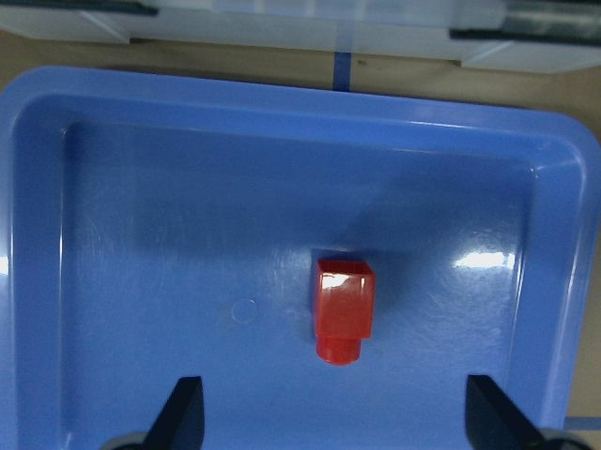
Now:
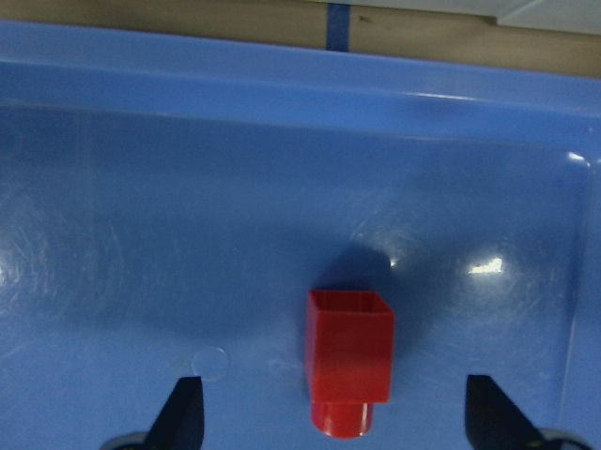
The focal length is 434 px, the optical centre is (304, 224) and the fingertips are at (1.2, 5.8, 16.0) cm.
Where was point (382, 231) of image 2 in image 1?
[373, 217]
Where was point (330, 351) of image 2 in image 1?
[329, 300]
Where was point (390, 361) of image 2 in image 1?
[372, 308]
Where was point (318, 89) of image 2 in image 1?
[325, 117]
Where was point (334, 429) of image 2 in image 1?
[332, 357]
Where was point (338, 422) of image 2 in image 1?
[335, 352]
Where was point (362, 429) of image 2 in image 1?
[352, 358]
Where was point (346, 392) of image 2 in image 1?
[340, 329]
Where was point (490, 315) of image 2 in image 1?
[455, 283]
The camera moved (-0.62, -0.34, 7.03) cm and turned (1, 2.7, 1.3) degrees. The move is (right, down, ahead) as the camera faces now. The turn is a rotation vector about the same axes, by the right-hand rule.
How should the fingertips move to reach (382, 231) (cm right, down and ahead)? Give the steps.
In image 1: (373, 217)
Lens distortion: small
Corrected for the turn = (373, 217) rotated by (-1, -2.7, -1.3) degrees = (352, 223)
Disparity in x = 352 − 382 = -30 px
Pixels from centre = 352 − 304 = 48 px
Depth = (focal length × move right − pixels from centre × move ahead) ÷ disparity = (434 × (-0.62) − 48 × 7.03) ÷ (-30) = (-269.08 − 337.44) ÷ (-30) = -606.52 ÷ (-30) = 20.2 cm
Right of the camera = (x − centre x) × depth ÷ focal length = (382 − 304) × 20.2 ÷ 434 = 3.6 cm
Down from the camera = (y − centre y) × depth ÷ focal length = (231 − 224) × 20.2 ÷ 434 = 0.3 cm
Offset = (right, down, depth) − fingertips = (3.6, 0.3, 20.2) − (1.2, 5.8, 16.0) = (2.4, -5.5, 4.2) cm
Between the fingers? no
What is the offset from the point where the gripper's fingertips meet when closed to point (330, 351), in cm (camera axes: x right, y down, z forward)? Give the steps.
In image 1: (329, 300)
Lens distortion: small
Corrected for the turn = (329, 300) rotated by (-1, -2.7, -1.3) degrees = (310, 307)
Disparity in y = 307 − 351 = -44 px
Pixels from centre = 307 − 224 = 83 px
Depth = (focal length × move down − pixels from centre × move ahead) ÷ disparity = (434 × (-0.34) − 83 × 7.03) ÷ (-44) = (-147.56 − 583.49) ÷ (-44) = -731.05 ÷ (-44) = 16.6 cm
Right of the camera = (x − centre x) × depth ÷ focal length = (330 − 304) × 16.6 ÷ 434 = 1.0 cm
Down from the camera = (y − centre y) × depth ÷ focal length = (351 − 224) × 16.6 ÷ 434 = 4.9 cm
Offset = (right, down, depth) − fingertips = (1.0, 4.9, 16.6) − (1.2, 5.8, 16.0) = (-0.2, -0.9, 0.6) cm
Between the fingers? maybe
